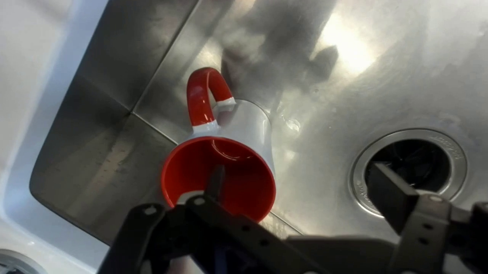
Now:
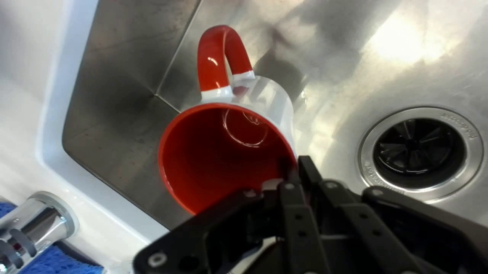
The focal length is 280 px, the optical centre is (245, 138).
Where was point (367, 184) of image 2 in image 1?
[358, 202]
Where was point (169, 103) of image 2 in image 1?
[147, 121]
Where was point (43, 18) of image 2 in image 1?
[19, 38]
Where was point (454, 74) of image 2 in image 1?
[446, 98]
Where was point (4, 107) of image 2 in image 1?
out of view
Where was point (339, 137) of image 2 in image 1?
[332, 158]
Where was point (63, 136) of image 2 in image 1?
[31, 179]
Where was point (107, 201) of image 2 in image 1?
[93, 257]
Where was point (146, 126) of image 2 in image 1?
[126, 152]
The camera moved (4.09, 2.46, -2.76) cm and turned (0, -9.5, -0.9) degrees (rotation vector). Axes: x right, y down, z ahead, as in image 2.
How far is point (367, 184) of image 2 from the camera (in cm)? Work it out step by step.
Same point in image 1: (358, 202)
Lens distortion: small
Without the rotation = (358, 202) rotated by (0, 9.5, 0.9) degrees = (415, 210)
Shift in x = 415 - 367 = 48 px
Pixels from centre = 415 - 245 = 170 px
Depth = (focal length * move right - pixels from centre * move ahead) / shift = (280 * 4.09 - 170 * (-2.76)) / 48 = (1145.2 - (-469.2)) / 48 = 1614.4 / 48 = 33.6 cm
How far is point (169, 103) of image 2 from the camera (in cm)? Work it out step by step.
Same point in image 1: (147, 121)
Lens distortion: small
Without the rotation = (147, 121) rotated by (0, 9.5, 0.9) degrees = (197, 121)
Shift in x = 197 - 169 = 28 px
Pixels from centre = 197 - 245 = -48 px
Depth = (focal length * move right - pixels from centre * move ahead) / shift = (280 * 4.09 - (-48) * (-2.76)) / 28 = (1145.2 - 132.48) / 28 = 1012.72 / 28 = 36.2 cm
